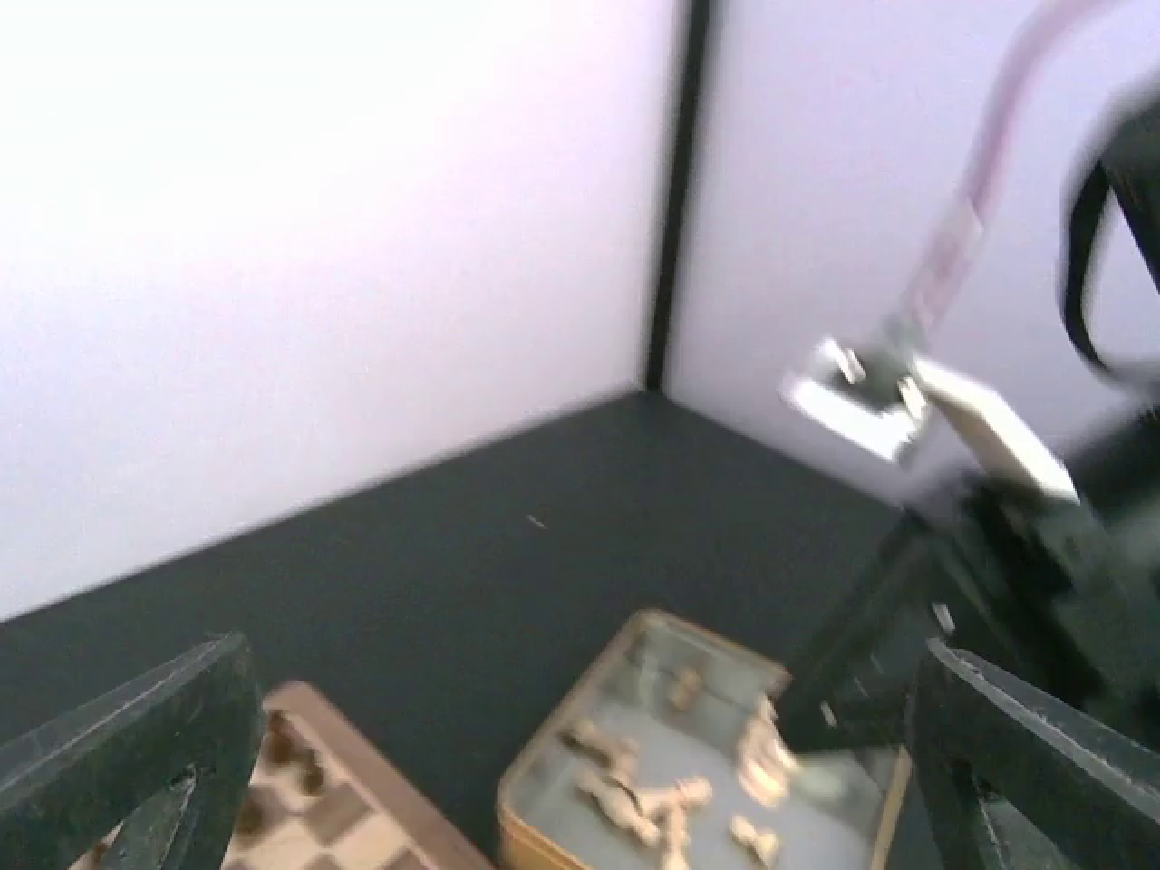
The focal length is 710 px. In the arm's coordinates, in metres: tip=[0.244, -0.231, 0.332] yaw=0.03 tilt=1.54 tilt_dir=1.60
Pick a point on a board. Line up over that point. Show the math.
Board: at (368, 820)
Going straight down, the gripper lands: below the picture
Offset right in the picture: about -0.098 m
Offset up in the picture: about 0.173 m
Picture right, in the arm's axes = (cos(yaw), sin(yaw)) = (cos(0.03), sin(0.03)) = (1.000, 0.030)
Picture up, in the arm's axes = (-sin(yaw), cos(yaw)) = (-0.030, 1.000)
Move = offset right * picture right + offset up * picture up = -0.098 * (1.000, 0.030) + 0.173 * (-0.030, 1.000) = (-0.103, 0.170) m
New position = tip + move = (0.244, -0.231) + (-0.103, 0.170) = (0.141, -0.061) m
Distance to move = sqrt((-0.103)^2 + 0.170^2) = 0.199 m
Lined up before moving (within 0.02 m)? 0.199 >= 0.02, so no
